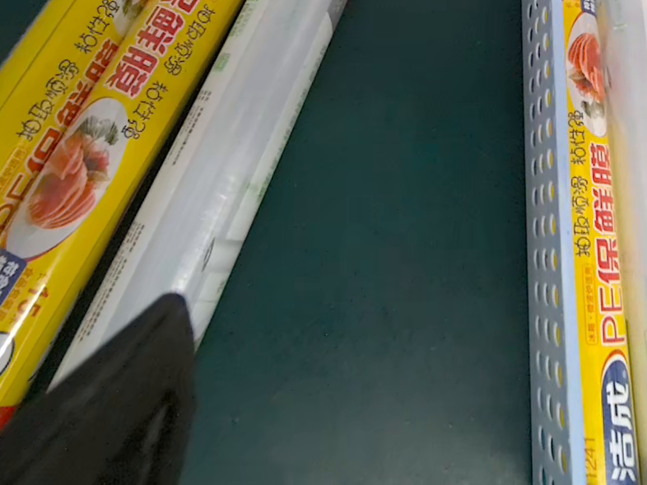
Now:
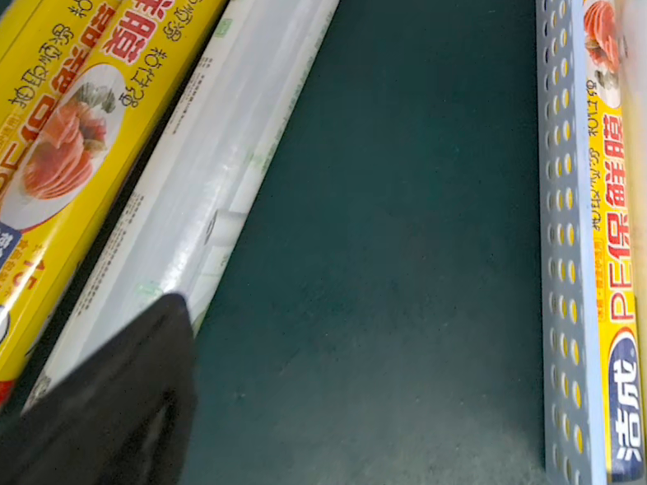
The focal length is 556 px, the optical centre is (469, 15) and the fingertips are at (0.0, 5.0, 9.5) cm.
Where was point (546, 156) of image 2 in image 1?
[531, 183]
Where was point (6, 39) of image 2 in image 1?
[15, 74]
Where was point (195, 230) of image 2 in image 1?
[193, 257]
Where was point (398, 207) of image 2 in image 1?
[389, 234]
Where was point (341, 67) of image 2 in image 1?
[334, 99]
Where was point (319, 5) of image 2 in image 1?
[313, 39]
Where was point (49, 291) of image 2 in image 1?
[52, 317]
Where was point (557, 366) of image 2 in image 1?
[543, 389]
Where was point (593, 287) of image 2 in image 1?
[575, 311]
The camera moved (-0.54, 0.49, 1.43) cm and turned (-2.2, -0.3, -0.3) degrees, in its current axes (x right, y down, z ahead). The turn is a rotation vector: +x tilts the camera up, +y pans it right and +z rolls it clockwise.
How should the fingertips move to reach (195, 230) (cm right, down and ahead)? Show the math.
In image 1: (193, 257)
Lens distortion: small
Without the rotation = (193, 257) rotated by (2.2, 0.3, 0.3) degrees = (200, 230)
Disparity in x = 200 - 195 = 5 px, too small to triangulate
Depth by eye: about 23.0 cm
Right of the camera: about -11.3 cm
Down from the camera: about 8.3 cm
From the fingertips = (right, down, depth) - fingertips = (-11.3, 8.3, 23.0) - (0.0, 5.0, 9.5) = (-11.3, 3.3, 13.5) cm
Between the fingers? no
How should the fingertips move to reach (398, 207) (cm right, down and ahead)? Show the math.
In image 1: (389, 234)
Lens distortion: small
Without the rotation = (389, 234) rotated by (2.2, 0.3, 0.3) degrees = (392, 209)
Disparity in x = 392 - 398 = -6 px, too small to triangulate
Depth by eye: about 29.1 cm
Right of the camera: about -3.7 cm
Down from the camera: about 9.4 cm
From the fingertips = (right, down, depth) - fingertips = (-3.7, 9.4, 29.1) - (0.0, 5.0, 9.5) = (-3.7, 4.4, 19.6) cm
Between the fingers? no
